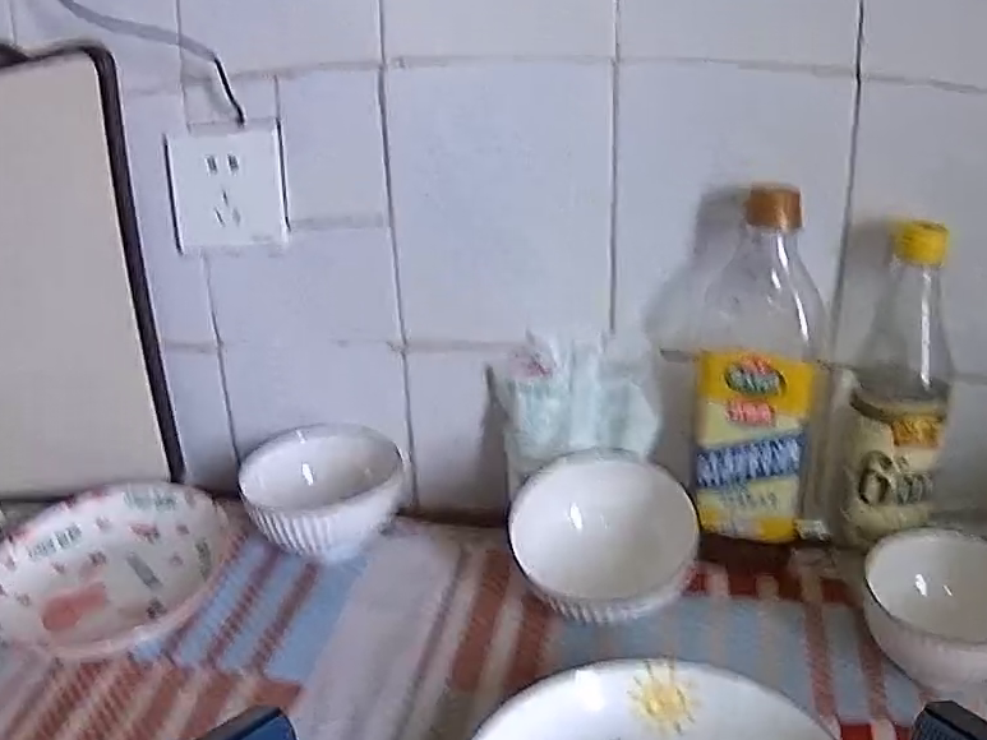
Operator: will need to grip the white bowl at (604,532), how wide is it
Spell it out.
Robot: Twelve centimetres
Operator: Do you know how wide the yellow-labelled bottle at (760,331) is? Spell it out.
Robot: Eight centimetres
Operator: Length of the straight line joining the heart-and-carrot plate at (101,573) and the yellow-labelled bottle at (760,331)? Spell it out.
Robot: Forty-nine centimetres
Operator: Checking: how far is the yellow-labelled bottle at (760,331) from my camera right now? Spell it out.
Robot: Fifty-eight centimetres
